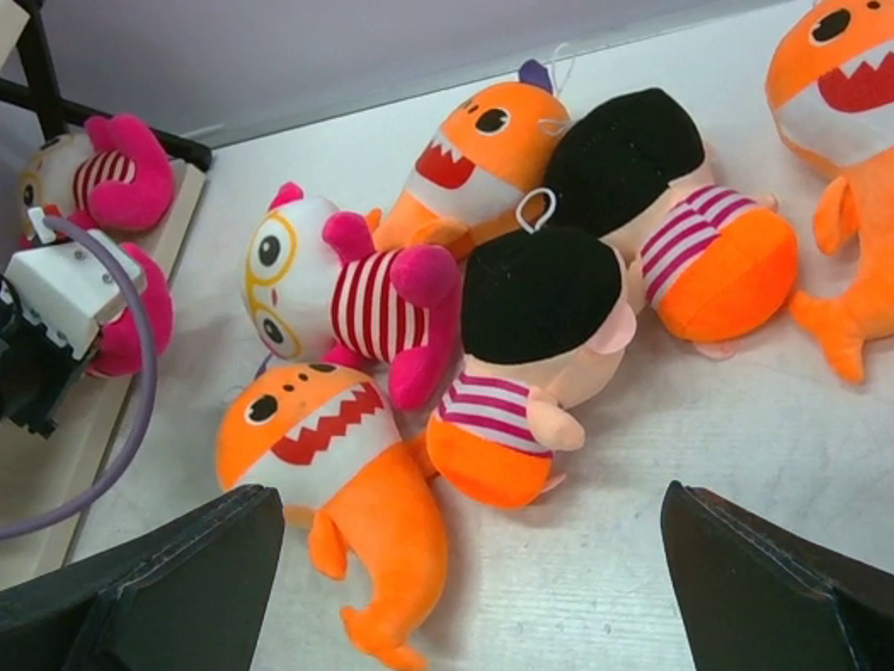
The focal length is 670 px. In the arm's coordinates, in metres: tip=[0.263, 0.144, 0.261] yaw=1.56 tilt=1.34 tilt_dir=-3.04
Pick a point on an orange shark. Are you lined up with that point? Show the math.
Orange shark: at (331, 494)
Where the gripper would land if it went straight down: (673, 628)
Gap right in the image ≈ -0.186 m
Gap up in the image ≈ 0.083 m
Image right, in the arm's axes = (cos(yaw), sin(yaw)) = (cos(1.56), sin(1.56)) = (0.011, 1.000)
Image up, in the arm's axes = (-sin(yaw), cos(yaw)) = (-1.000, 0.011)
Move = gap right × image right + gap up × image up = -0.186 × (0.011, 1.000) + 0.083 × (-1.000, 0.011) = (-0.085, -0.185) m
Target = tip + move = (0.263, 0.144) + (-0.085, -0.185) = (0.178, -0.041) m
Distance to move = √((-0.085)² + (-0.185)²) = 0.204 m
Lined up (within 0.02 m)? 0.204 ≥ 0.02, so no
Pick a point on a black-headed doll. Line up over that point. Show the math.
Black-headed doll: at (518, 341)
Where the gripper would land if it went straight down: (673, 628)
Gap right in the image ≈ -0.050 m
Gap up in the image ≈ 0.145 m
Image right, in the arm's axes = (cos(yaw), sin(yaw)) = (cos(1.56), sin(1.56)) = (0.011, 1.000)
Image up, in the arm's axes = (-sin(yaw), cos(yaw)) = (-1.000, 0.011)
Move = gap right × image right + gap up × image up = -0.050 × (0.011, 1.000) + 0.145 × (-1.000, 0.011) = (-0.146, -0.048) m
Target = tip + move = (0.263, 0.144) + (-0.146, -0.048) = (0.117, 0.096) m
Distance to move = √((-0.146)² + (-0.048)²) = 0.154 m
Lined up before the move (within 0.02 m)? 0.154 ≥ 0.02, so no
